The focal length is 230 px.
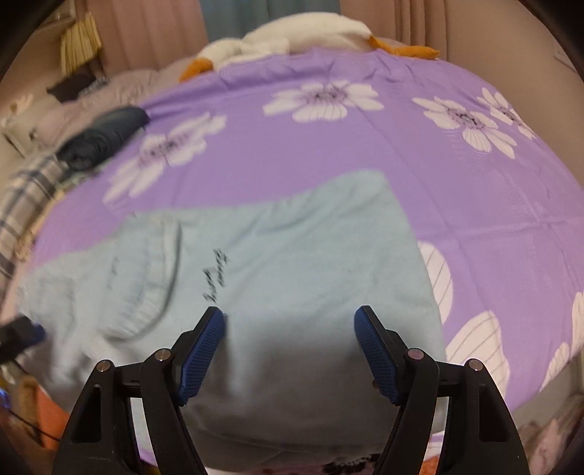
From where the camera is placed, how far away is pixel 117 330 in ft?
0.438

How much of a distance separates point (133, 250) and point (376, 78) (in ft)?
1.976

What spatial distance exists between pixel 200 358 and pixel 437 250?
0.165 meters

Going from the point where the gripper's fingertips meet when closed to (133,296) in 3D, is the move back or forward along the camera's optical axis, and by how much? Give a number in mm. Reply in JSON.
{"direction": "forward", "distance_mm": 22}

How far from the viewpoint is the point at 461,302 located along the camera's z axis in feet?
0.385

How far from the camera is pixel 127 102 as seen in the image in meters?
0.623

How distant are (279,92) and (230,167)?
29.7 cm

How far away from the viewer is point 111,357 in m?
0.116

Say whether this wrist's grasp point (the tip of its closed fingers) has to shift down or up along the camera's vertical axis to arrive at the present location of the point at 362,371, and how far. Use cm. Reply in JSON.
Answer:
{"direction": "down", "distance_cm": 2.8}

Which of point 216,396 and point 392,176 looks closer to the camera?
point 216,396

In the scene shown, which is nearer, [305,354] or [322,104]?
[305,354]

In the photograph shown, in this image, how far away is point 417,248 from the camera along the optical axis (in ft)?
0.457

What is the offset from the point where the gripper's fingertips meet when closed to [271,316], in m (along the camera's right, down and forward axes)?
(-0.013, 0.003, 0.002)

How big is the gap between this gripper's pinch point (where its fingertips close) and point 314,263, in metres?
0.036

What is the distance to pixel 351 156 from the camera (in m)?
0.226

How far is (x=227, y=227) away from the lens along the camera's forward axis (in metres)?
0.171

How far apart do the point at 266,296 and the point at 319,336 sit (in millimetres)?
42

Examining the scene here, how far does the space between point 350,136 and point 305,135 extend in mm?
59

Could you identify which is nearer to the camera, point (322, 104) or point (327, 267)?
point (327, 267)

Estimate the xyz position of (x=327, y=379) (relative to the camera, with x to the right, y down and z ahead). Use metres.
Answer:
(0.019, 0.069, 0.105)

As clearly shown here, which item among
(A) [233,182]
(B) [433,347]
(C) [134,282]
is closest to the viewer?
(B) [433,347]

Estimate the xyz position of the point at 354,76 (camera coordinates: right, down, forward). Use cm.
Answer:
(15.3, -42.1, 40.9)

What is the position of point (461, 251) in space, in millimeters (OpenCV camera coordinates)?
(132, 0, 139)

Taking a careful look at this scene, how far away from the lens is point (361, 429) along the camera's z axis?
3.39 inches

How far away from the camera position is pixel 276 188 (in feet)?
0.674

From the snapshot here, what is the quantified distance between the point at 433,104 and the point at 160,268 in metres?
0.532

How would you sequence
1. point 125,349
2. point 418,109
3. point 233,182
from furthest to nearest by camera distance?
point 418,109 > point 233,182 > point 125,349
